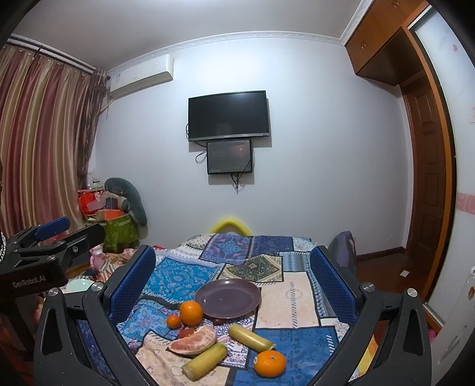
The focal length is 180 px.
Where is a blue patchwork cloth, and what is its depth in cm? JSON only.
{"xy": [223, 248], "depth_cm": 85.6}
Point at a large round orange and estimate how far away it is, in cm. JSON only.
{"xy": [190, 310], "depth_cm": 37.9}
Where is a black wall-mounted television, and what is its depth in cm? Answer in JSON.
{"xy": [233, 114], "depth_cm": 150.0}
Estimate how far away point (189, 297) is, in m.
0.487
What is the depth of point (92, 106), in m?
1.563
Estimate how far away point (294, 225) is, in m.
1.605
